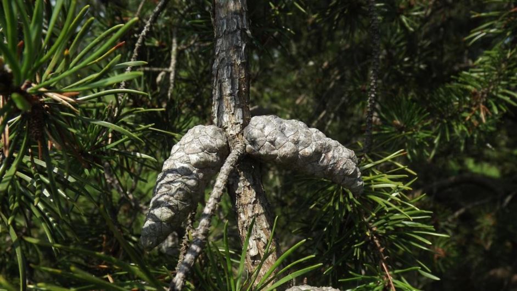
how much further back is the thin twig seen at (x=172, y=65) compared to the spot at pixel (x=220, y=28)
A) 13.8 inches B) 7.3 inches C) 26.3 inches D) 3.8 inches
D
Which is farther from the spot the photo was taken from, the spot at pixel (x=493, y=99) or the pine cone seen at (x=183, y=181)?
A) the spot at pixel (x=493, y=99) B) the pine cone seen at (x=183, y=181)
A
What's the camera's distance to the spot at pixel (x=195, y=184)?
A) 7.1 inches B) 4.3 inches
A
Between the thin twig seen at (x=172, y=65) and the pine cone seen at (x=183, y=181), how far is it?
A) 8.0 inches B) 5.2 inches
B
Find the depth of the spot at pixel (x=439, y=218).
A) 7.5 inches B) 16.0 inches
B
